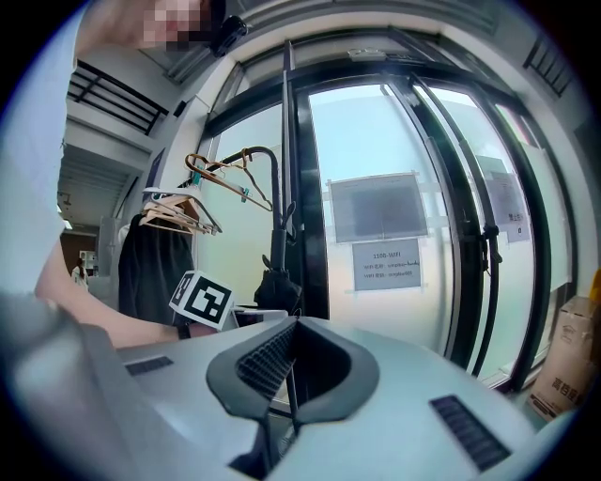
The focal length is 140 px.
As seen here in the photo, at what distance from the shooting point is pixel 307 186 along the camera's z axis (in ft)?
2.27

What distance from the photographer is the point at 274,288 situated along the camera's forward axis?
11.51 inches

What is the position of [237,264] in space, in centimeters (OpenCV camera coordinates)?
(-38.4, 12.4, 81.4)

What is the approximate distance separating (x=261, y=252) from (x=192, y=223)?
0.38 metres

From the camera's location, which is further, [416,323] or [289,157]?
[289,157]

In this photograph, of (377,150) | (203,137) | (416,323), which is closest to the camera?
(416,323)

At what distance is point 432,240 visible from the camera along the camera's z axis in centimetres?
49.2

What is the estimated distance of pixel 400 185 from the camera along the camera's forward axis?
552 millimetres

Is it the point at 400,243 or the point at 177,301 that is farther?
the point at 400,243

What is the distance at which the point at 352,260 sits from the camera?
600 millimetres

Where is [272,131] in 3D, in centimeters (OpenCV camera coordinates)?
(-20.2, -81.8, 86.8)

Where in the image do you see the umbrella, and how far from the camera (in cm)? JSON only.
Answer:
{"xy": [277, 281], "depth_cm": 30.1}

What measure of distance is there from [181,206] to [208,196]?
0.50 m

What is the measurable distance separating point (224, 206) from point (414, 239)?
111.5cm

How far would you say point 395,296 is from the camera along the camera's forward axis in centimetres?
52.6

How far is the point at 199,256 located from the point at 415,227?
53.37 inches

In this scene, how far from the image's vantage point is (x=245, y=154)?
1.441 feet

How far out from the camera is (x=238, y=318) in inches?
7.83
